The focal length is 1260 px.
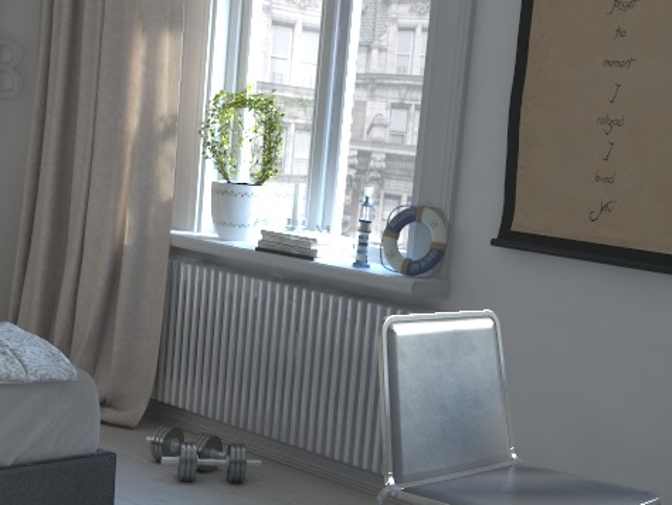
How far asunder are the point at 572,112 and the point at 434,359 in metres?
1.14

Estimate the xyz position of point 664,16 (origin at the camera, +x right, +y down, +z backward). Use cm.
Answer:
(89, -64, -342)

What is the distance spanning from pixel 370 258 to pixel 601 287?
0.99m

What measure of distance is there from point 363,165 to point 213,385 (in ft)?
3.18

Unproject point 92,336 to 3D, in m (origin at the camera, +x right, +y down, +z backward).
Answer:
(-0.91, 0.32, -4.80)

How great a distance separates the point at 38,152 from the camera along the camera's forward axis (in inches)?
202

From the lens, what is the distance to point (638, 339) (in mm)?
3515

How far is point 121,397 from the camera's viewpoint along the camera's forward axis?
4849 mm

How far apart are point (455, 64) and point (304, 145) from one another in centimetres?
86

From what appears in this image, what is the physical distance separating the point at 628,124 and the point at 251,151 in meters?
1.62

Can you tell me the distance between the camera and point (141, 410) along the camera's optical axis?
4.76 m

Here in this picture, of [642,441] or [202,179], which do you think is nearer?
[642,441]

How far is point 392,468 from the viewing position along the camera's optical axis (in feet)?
8.80

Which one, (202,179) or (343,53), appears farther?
(202,179)

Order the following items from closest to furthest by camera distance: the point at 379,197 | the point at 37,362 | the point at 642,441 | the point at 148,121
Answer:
the point at 37,362
the point at 642,441
the point at 379,197
the point at 148,121

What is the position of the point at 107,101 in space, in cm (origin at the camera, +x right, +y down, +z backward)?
(-85, -56, -483)

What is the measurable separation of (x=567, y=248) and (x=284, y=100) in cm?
148

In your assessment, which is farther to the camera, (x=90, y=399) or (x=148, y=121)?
(x=148, y=121)

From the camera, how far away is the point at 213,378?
4.59 metres

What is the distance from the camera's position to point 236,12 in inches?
190

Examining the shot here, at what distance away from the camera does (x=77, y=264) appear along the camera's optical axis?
492cm

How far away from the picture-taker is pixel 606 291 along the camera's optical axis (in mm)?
3592

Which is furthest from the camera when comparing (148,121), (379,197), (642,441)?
(148,121)
